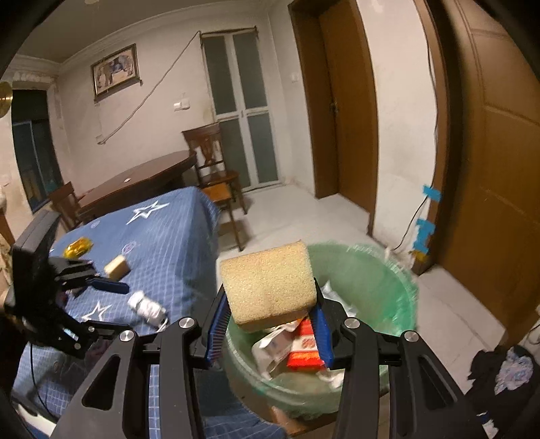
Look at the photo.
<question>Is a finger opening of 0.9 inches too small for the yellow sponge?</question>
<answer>yes</answer>
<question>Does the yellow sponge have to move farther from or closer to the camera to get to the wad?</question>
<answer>farther</answer>
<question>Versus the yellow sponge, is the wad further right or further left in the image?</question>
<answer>left</answer>
